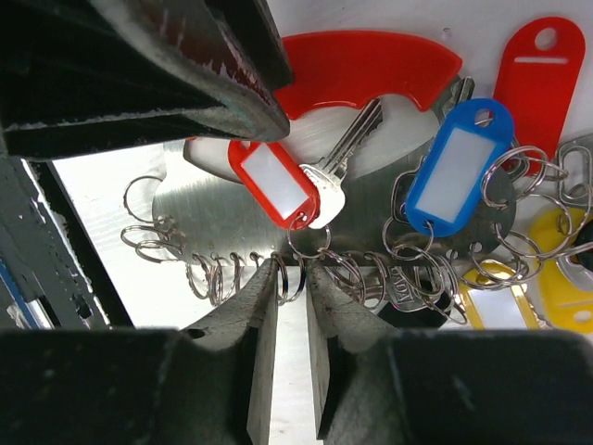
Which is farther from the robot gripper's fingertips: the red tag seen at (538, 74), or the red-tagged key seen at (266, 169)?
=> The red tag.
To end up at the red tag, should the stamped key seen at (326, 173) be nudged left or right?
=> Right.
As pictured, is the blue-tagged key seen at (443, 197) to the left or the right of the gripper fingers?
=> Right.
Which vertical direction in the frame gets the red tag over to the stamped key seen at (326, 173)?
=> Down.
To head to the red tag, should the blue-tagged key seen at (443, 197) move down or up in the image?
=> Up.
